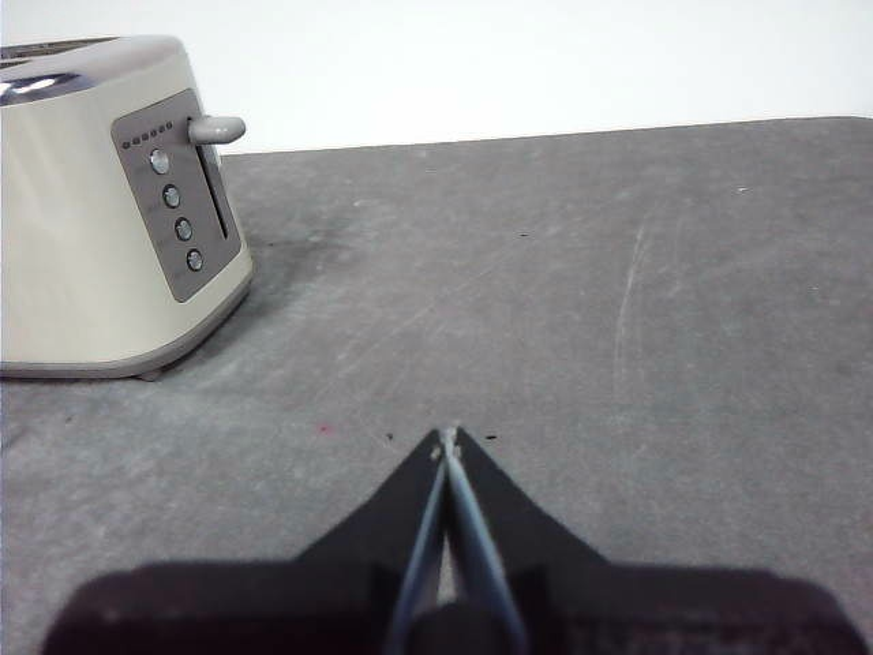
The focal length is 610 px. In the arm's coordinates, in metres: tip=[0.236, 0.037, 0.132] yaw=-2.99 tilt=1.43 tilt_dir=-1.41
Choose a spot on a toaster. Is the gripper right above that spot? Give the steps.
Toaster: pixel (128, 262)
Going straight down, the gripper lands: below the picture
Error right in the picture ~ -0.179 m
Error up in the picture ~ 0.224 m
Picture right, in the arm's axes = (cos(yaw), sin(yaw)) = (cos(-2.99), sin(-2.99)) = (-0.989, -0.151)
Picture up, in the arm's axes = (-sin(yaw), cos(yaw)) = (0.151, -0.989)
Move = error right * picture right + error up * picture up = -0.179 * (-0.989, -0.151) + 0.224 * (0.151, -0.989) = (0.211, -0.195) m
Goal = tip + move = (0.236, 0.037) + (0.211, -0.195) = (0.447, -0.158) m
Length of the move = sqrt(0.211**2 + (-0.195)**2) = 0.287 m
Lined up (within 0.02 m)? 0.287 >= 0.02, so no
